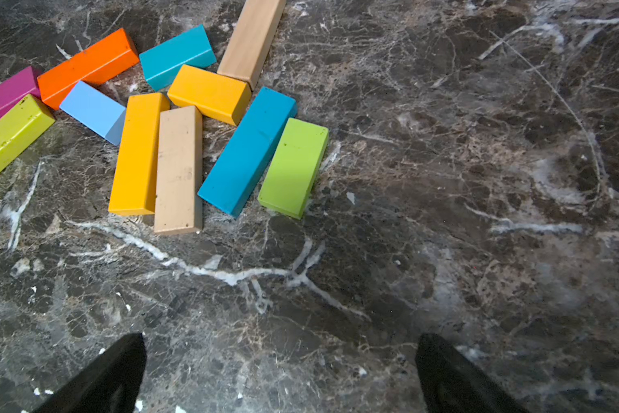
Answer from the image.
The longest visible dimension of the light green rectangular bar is 0.062 metres.
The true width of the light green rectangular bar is 0.032 metres.
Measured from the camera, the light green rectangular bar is 0.183 metres away.
